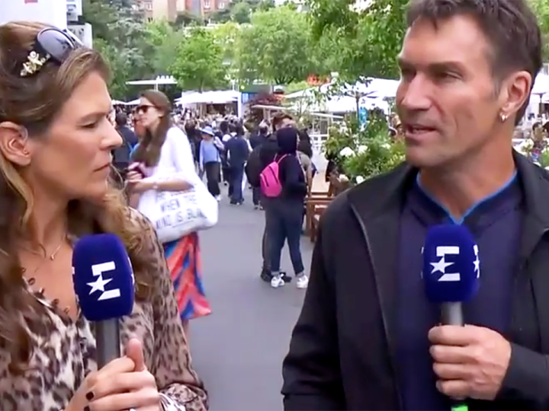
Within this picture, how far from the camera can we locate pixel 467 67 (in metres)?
2.25

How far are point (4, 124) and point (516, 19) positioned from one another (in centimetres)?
113

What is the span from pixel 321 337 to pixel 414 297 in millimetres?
292

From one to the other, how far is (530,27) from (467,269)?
0.62 m

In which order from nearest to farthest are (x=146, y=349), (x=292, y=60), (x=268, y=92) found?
(x=146, y=349)
(x=292, y=60)
(x=268, y=92)

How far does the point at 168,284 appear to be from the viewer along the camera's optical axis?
8.26 ft

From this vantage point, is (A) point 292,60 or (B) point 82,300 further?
(A) point 292,60

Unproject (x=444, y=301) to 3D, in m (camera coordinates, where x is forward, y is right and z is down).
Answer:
(2.05, 0.33, 0.19)

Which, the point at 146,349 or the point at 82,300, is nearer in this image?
the point at 82,300

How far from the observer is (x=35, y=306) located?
2255 millimetres

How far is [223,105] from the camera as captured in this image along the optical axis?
6885 centimetres

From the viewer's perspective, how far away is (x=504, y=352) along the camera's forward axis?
6.90 ft

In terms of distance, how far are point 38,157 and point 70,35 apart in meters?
0.32

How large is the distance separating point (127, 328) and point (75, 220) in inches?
12.3

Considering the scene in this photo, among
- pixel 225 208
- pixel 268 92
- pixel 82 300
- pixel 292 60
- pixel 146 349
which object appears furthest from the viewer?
pixel 268 92

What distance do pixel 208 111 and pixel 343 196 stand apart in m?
68.3

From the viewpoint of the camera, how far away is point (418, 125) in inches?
88.8

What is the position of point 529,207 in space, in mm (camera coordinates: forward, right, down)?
(2290, 548, 4)

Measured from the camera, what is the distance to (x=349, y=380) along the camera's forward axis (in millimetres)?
2338

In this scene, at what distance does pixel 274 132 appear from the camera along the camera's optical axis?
15.2m

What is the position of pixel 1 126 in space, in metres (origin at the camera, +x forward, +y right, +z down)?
(2.27, -0.58, -0.17)

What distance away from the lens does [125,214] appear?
2.50 m
